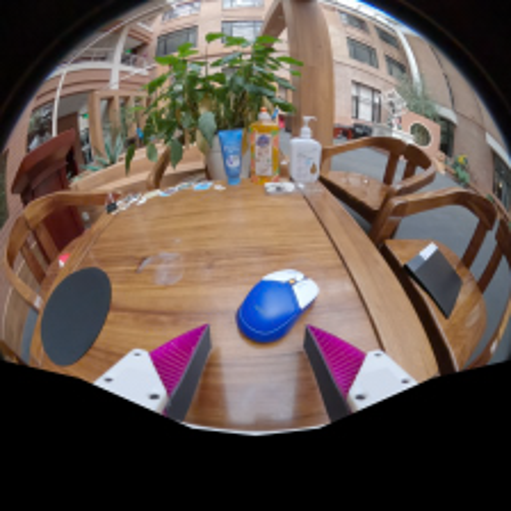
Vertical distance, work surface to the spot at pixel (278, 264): 0.0 inches
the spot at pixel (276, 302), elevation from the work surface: 1.5 inches
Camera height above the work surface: 8.0 inches
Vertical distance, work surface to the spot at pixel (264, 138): 5.1 inches
